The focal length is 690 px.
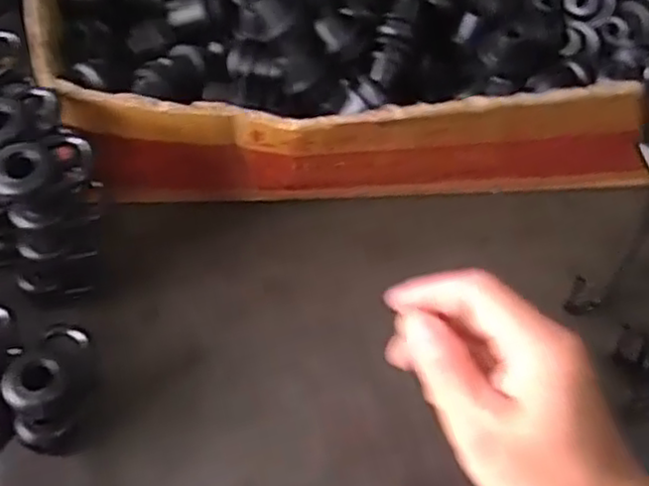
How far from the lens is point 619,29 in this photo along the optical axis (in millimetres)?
445

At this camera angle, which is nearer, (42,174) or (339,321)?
(42,174)

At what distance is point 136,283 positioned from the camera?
42.0 cm

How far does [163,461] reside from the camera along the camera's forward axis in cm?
37.2

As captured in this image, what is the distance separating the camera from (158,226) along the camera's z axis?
0.44 metres

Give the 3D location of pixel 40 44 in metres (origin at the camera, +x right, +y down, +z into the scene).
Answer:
(-0.159, -0.111, 0.373)

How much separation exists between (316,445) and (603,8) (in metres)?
0.33

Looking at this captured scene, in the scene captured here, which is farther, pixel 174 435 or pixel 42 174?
pixel 174 435

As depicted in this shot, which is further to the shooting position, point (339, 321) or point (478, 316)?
point (339, 321)

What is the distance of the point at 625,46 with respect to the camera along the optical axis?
1.449ft

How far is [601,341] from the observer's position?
1.381ft

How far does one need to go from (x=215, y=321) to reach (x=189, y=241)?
0.188ft

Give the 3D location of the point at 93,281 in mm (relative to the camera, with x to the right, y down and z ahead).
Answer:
(-141, 23, 414)

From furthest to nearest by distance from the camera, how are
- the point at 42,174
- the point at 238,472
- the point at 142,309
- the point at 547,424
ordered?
1. the point at 142,309
2. the point at 238,472
3. the point at 42,174
4. the point at 547,424

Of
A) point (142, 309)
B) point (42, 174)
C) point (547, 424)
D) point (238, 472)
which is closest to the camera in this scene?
point (547, 424)

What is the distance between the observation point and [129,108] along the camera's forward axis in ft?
1.19

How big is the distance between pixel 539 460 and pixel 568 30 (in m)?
0.29

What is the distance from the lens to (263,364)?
0.41 metres

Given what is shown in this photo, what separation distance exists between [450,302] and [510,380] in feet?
0.14

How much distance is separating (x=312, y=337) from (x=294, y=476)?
3.15 inches

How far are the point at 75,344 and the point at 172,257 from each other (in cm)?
10.0

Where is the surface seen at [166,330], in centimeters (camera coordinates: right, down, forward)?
(-9.5, 5.2, 41.0)

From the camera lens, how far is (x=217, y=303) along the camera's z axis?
422 mm
